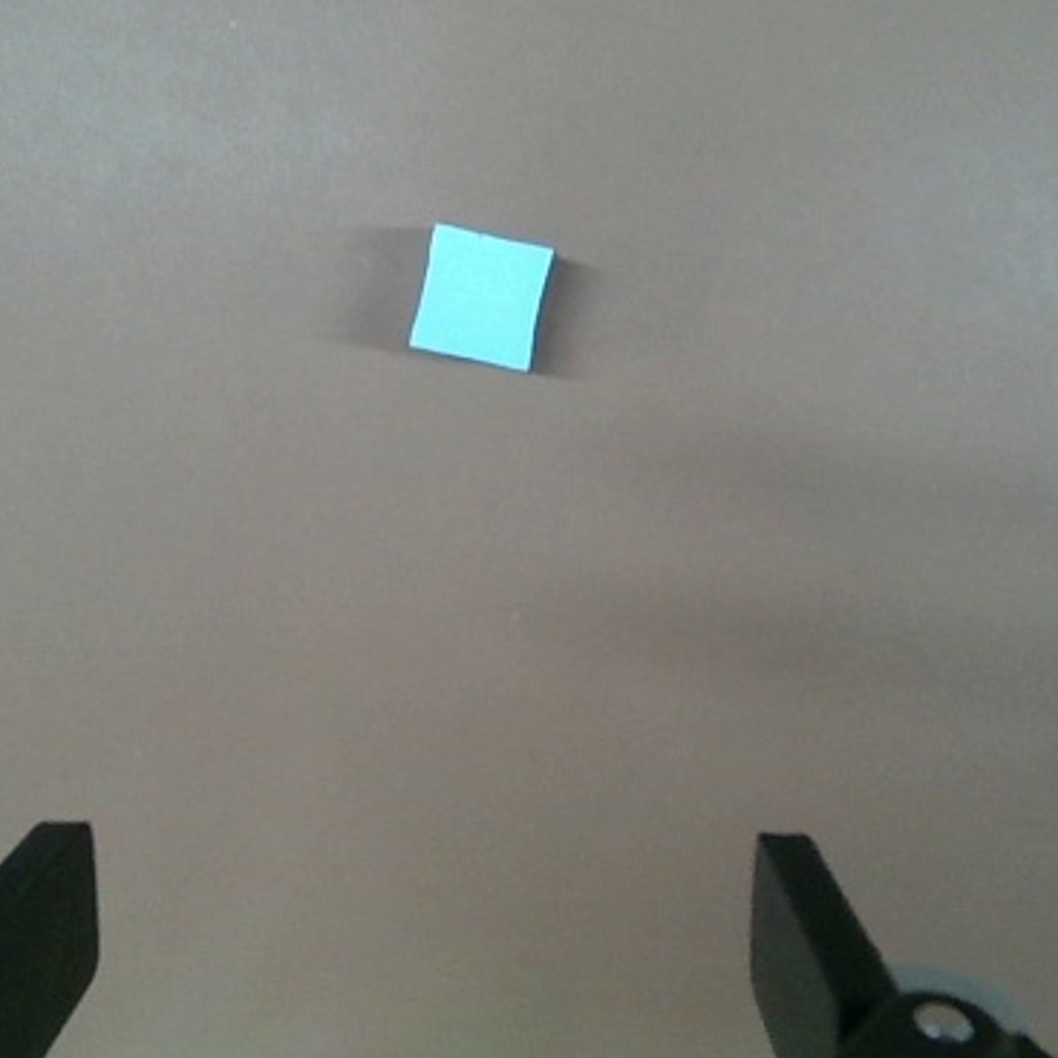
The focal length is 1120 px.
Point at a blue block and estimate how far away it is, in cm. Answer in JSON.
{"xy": [482, 286], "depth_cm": 54.1}
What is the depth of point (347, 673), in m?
0.632
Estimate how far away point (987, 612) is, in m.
0.629
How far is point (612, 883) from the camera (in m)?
0.654
